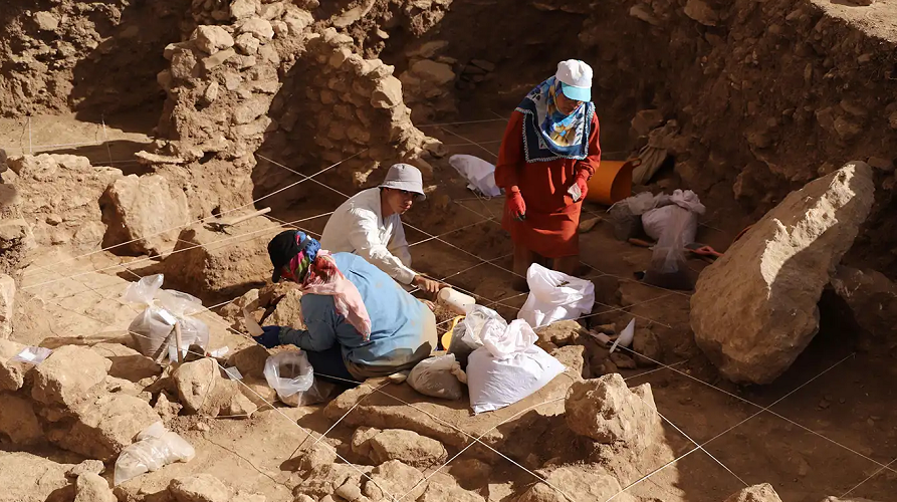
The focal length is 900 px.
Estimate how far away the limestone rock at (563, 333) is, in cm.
575.4
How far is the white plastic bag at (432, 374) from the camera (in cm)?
504.3
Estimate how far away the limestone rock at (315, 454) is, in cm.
464.5
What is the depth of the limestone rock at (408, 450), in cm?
463.3
